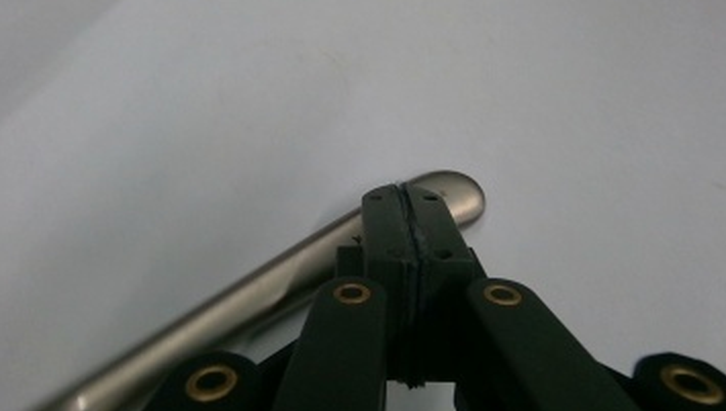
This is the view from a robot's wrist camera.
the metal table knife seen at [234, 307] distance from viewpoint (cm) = 10.5
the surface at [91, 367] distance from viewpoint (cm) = 9.7
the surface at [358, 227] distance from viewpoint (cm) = 10.2
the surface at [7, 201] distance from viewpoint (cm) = 11.1
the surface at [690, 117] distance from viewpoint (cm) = 15.6
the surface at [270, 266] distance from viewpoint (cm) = 11.1
